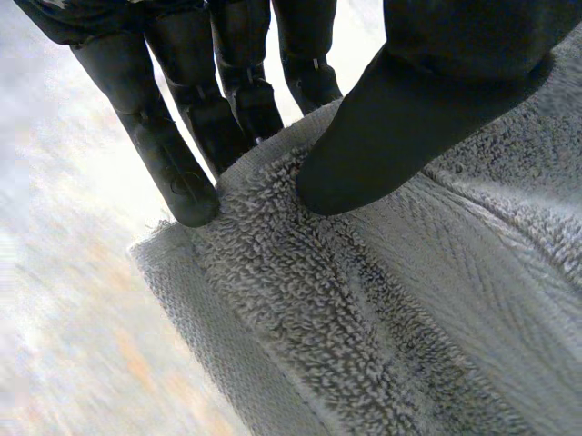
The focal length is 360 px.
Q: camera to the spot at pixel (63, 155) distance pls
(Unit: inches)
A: Somewhere near 25.6 in.
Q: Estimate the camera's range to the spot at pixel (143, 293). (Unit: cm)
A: Somewhere near 55.8 cm.
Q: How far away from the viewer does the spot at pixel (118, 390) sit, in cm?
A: That's 50.4 cm.
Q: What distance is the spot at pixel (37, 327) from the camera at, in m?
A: Approximately 0.543 m.
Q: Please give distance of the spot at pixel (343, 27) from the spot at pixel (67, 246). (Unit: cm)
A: The distance is about 71.6 cm.
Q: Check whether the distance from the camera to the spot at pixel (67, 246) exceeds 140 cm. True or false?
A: false
